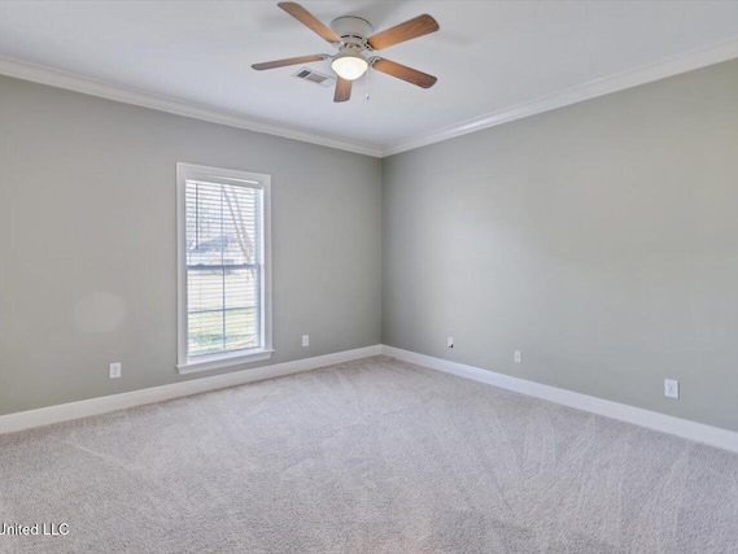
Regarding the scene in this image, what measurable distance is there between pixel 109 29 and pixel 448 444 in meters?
3.43

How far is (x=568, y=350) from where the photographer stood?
3673mm

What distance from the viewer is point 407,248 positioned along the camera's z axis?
5.15 metres

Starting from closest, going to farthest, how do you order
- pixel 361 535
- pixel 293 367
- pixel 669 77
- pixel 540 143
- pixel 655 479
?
1. pixel 361 535
2. pixel 655 479
3. pixel 669 77
4. pixel 540 143
5. pixel 293 367

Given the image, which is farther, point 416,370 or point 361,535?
point 416,370

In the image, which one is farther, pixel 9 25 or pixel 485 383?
pixel 485 383

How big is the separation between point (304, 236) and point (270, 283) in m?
0.67

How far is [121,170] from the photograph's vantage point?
3566 millimetres

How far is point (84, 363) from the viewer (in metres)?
3.43

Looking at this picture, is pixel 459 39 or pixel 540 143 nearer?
pixel 459 39

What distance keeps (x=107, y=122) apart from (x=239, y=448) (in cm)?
280

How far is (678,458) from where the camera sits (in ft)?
8.78

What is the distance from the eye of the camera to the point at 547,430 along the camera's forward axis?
10.3ft

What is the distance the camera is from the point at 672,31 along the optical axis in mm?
2606

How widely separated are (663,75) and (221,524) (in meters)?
4.01

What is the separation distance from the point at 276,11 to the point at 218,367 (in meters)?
3.11

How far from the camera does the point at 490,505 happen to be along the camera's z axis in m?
2.20

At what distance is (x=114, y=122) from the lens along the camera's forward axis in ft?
11.6

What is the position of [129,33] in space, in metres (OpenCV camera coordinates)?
(-1.49, -1.52, 2.65)

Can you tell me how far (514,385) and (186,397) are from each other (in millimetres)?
3073

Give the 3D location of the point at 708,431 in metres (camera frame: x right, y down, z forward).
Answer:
(2.33, 1.06, 2.89)

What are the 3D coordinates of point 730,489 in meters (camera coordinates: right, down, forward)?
(1.99, 1.17, 2.32)

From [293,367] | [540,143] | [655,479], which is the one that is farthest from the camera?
[293,367]
